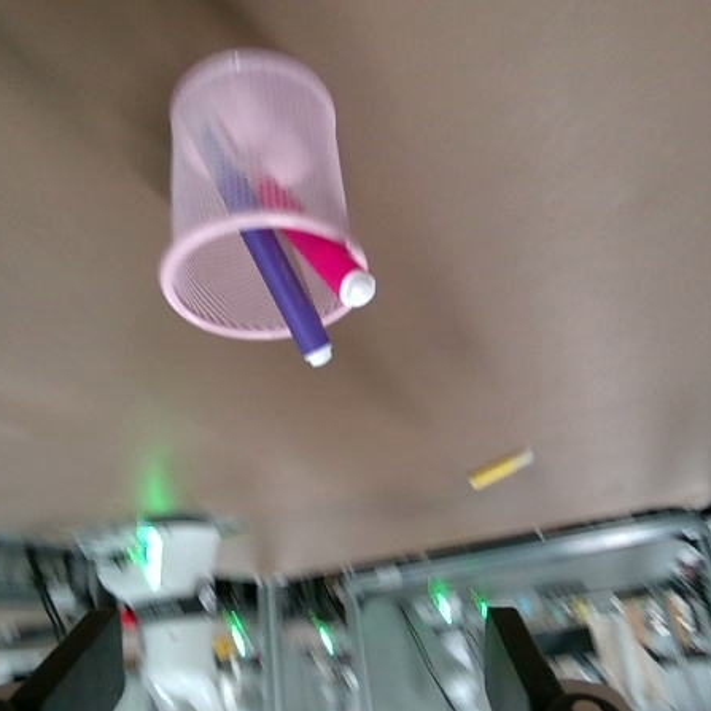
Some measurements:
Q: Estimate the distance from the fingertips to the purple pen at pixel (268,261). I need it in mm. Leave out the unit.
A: 149
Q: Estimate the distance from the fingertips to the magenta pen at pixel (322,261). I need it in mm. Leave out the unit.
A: 144
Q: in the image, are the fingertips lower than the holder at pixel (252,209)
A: yes
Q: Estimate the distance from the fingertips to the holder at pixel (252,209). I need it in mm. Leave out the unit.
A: 147
